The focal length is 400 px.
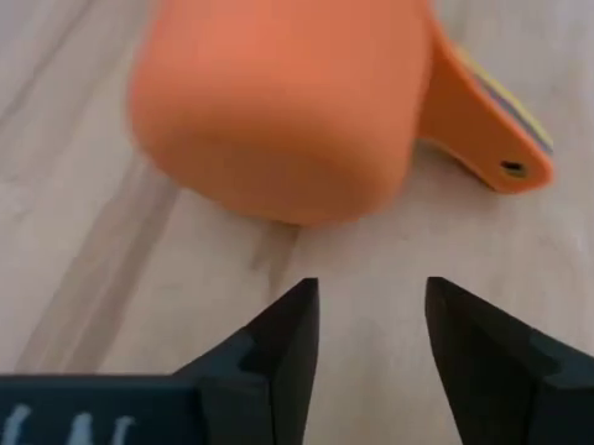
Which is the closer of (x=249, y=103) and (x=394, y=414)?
(x=249, y=103)

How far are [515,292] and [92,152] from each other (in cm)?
17.0

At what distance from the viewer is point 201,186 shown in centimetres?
11.4

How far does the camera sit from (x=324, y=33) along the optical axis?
0.266ft

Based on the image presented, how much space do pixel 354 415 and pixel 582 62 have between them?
198 millimetres

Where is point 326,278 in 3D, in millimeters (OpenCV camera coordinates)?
(11, 20, 145)

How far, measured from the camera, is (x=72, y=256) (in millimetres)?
145

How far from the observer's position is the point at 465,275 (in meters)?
0.15

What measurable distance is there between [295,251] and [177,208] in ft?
0.15

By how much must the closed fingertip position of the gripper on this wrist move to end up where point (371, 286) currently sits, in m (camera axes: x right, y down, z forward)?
(0.007, 0.004, 0.037)

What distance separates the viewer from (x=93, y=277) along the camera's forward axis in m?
0.14

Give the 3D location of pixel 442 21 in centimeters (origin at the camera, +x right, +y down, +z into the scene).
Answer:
(7.2, -10.0, 19.2)

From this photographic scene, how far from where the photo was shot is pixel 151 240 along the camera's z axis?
0.486 feet

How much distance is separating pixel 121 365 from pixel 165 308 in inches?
0.84

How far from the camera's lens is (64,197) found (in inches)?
6.03

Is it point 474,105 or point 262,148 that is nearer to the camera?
point 262,148

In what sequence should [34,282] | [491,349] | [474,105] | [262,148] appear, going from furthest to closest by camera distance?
1. [34,282]
2. [474,105]
3. [262,148]
4. [491,349]

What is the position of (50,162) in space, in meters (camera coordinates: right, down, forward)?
(-0.092, -0.022, 0.158)

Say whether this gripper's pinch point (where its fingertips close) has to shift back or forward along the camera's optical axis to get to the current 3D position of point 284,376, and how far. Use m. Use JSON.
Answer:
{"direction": "back", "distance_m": 0.042}

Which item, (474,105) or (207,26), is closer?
(207,26)

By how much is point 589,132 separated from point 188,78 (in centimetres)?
18.1

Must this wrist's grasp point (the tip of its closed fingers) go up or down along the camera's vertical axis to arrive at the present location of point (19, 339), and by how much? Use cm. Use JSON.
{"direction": "down", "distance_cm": 1.8}

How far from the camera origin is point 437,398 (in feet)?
0.43

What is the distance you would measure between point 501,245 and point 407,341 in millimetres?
55

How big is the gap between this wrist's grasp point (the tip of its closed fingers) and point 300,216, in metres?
0.03

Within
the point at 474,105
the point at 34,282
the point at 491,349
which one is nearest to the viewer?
the point at 491,349

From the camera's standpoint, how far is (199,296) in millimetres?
142
